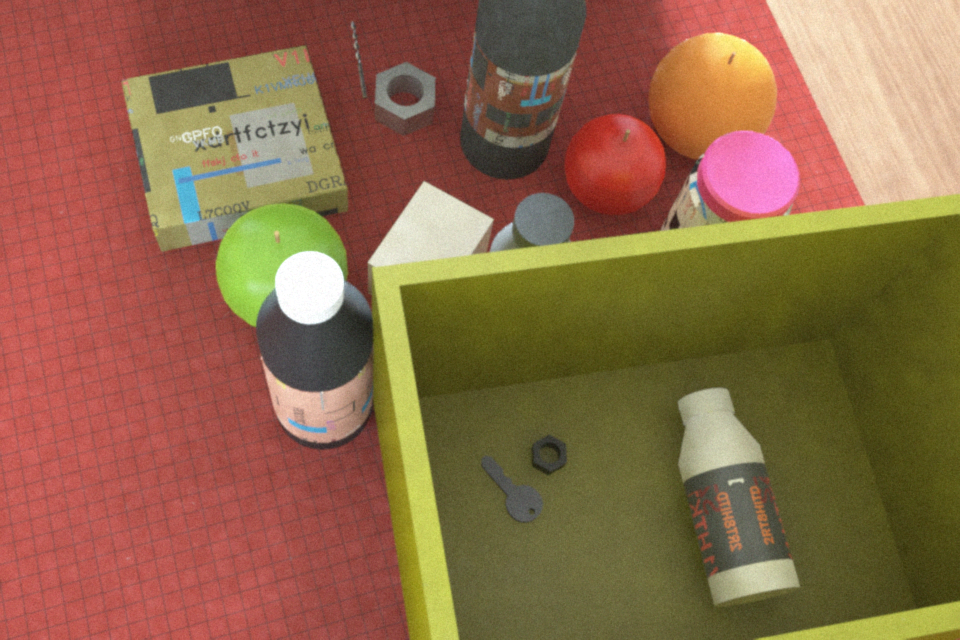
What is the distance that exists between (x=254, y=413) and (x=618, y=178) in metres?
0.260

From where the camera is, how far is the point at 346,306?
1.710ft

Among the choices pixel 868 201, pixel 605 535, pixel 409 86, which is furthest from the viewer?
pixel 868 201

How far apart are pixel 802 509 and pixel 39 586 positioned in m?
0.434

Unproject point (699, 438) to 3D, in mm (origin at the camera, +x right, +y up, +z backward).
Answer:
(124, -67, -624)

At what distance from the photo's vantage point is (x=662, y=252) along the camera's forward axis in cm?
52.2

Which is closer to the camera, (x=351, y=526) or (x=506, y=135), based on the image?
(x=351, y=526)

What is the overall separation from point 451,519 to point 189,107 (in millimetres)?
302

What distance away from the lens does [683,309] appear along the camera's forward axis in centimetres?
60.0

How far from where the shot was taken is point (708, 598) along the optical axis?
0.628 m

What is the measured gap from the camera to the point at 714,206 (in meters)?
0.614

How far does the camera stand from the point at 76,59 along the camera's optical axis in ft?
2.396

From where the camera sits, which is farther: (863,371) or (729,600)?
(863,371)

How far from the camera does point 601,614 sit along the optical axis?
619 mm

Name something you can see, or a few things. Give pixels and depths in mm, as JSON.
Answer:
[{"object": "box", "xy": [232, 144], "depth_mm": 682}, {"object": "bottle", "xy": [732, 504], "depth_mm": 603}]

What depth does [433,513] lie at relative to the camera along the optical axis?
1.521 ft

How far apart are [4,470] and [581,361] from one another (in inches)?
13.14

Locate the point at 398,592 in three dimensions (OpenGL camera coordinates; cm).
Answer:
(-4.5, -15.2, -61.6)
